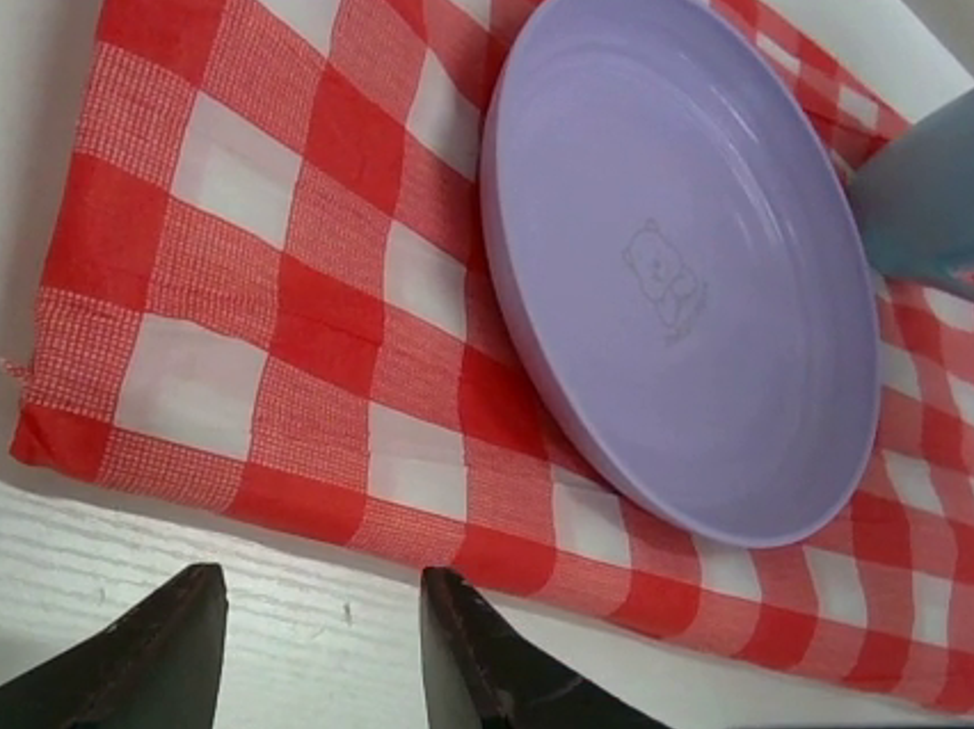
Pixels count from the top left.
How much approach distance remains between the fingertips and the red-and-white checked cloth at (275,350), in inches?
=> 3.0 in
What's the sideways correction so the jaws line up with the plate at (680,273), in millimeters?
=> 119 mm right
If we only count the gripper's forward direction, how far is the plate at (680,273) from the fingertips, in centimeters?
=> 18.2 cm
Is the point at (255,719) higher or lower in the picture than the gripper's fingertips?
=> Lower
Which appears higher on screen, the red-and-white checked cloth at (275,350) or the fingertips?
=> The red-and-white checked cloth at (275,350)
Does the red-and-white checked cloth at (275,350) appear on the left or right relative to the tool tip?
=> Left
